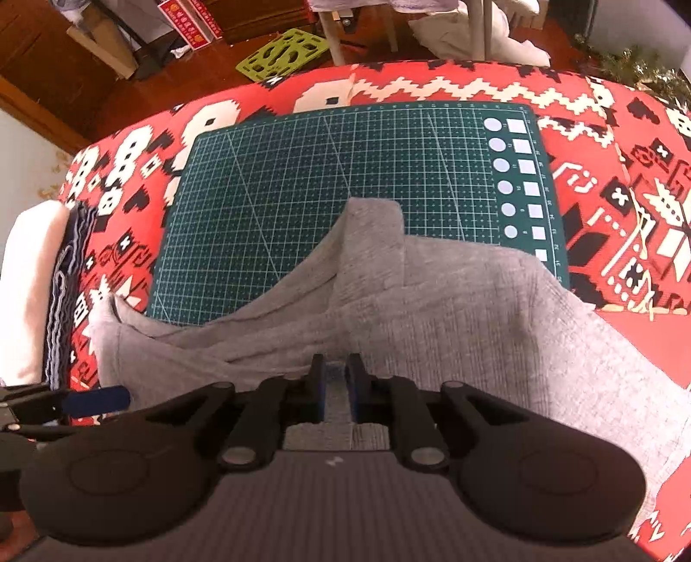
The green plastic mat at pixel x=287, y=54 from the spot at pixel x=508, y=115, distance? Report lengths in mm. About 1062 mm
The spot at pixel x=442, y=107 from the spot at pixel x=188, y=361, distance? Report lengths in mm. About 257 mm
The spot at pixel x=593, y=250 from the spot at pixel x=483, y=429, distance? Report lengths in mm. About 166 mm
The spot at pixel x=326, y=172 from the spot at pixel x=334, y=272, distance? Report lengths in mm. About 79 mm
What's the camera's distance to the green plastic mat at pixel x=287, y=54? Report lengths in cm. About 93 cm
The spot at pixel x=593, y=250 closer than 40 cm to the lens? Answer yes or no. Yes
